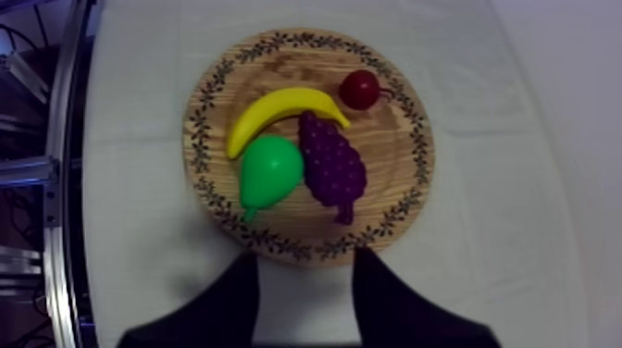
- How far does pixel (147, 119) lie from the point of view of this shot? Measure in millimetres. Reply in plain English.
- Along the camera's viewing axis, pixel (147, 119) is 382 mm out.
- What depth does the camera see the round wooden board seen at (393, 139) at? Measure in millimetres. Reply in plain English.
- Along the camera's viewing axis, the round wooden board seen at (393, 139) is 437 mm out.
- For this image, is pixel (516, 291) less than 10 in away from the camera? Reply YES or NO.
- NO
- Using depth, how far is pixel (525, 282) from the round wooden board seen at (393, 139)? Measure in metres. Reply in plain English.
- The actual distance between pixel (525, 282) and the round wooden board seen at (393, 139) is close to 0.279 m.
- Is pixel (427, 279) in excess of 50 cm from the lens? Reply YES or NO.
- NO
